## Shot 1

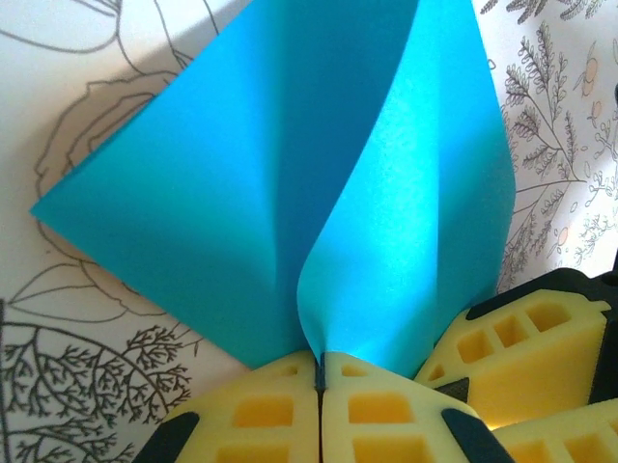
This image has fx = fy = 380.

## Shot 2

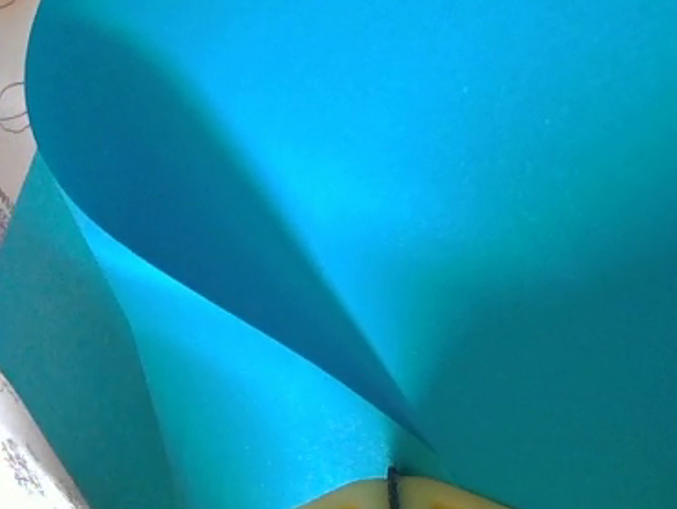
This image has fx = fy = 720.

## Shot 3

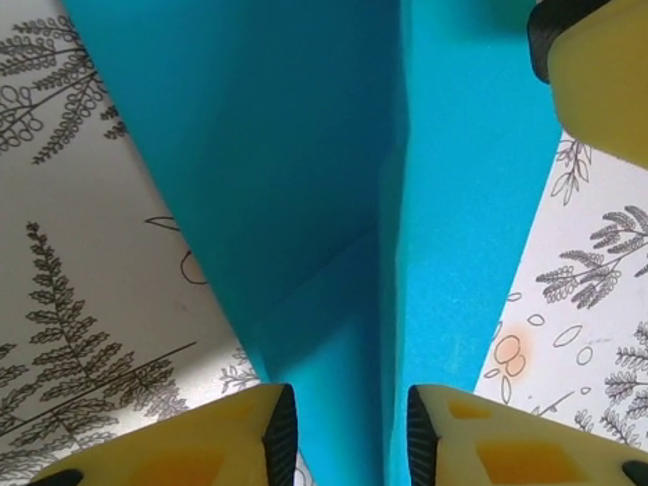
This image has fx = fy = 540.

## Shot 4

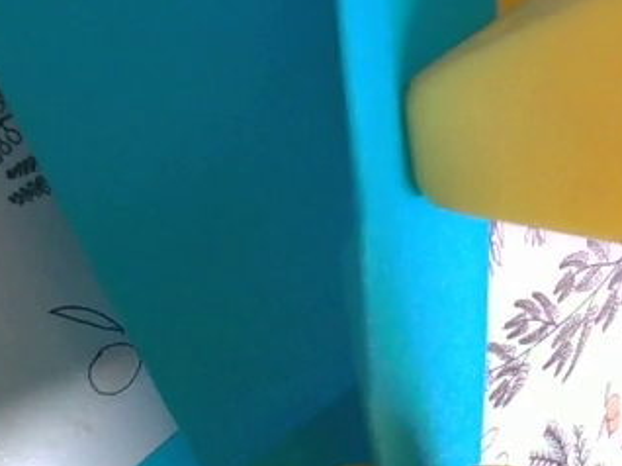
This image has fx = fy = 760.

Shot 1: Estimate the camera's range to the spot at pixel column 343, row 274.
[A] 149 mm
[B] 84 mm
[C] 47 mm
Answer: B
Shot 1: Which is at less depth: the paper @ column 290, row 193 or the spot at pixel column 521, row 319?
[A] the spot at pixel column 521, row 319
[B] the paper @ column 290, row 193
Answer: B
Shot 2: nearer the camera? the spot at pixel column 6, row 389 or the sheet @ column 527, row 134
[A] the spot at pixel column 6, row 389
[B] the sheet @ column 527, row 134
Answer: B
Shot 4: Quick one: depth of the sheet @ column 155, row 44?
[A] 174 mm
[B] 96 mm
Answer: B
